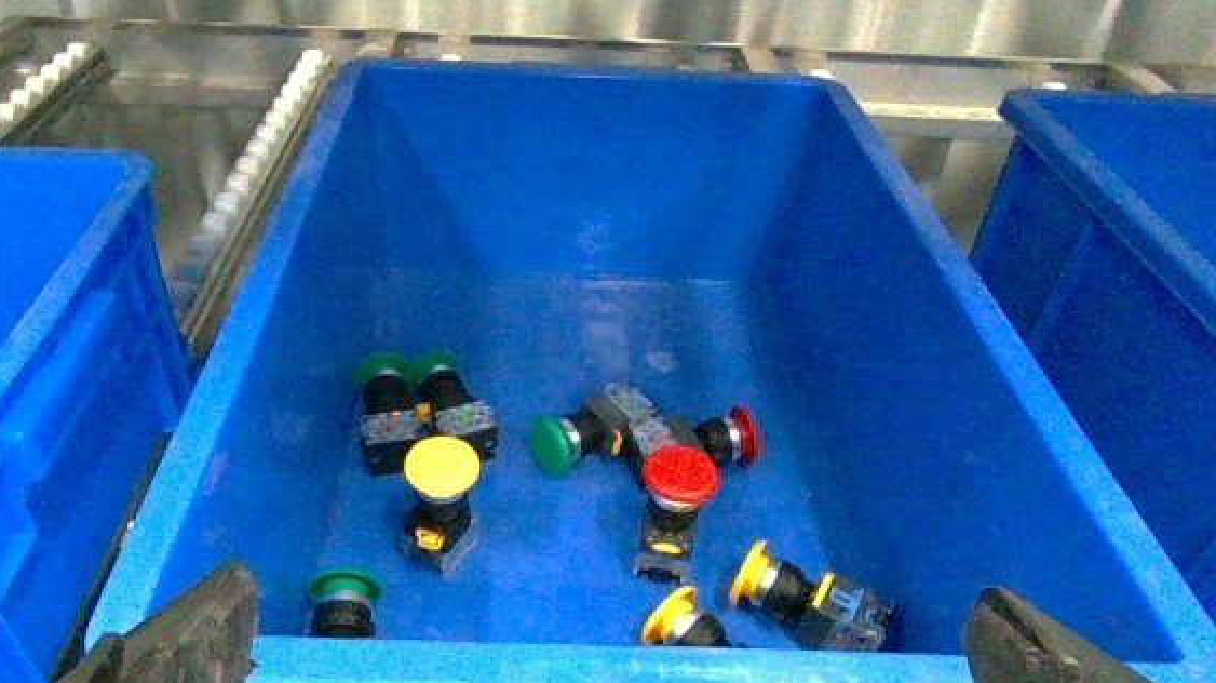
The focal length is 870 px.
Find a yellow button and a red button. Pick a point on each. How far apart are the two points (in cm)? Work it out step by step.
Yellow button: at (441, 463), depth ≈ 45.3 cm
Red button: at (681, 474), depth ≈ 44.3 cm
Gap in the image plane ≈ 12.4 cm
Depth gap = 45.3 - 44.3 = 1.0 cm
Distance = √(gap in the image plane² + depth gap²) = √(12.4² + 1.0²) = 12.4 cm
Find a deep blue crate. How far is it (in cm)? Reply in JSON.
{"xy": [713, 240], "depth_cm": 68.3}
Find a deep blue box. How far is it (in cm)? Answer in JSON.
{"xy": [1093, 251], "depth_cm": 50.7}
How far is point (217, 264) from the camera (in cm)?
64.2
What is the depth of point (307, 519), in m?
0.45
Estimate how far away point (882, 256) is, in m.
0.49
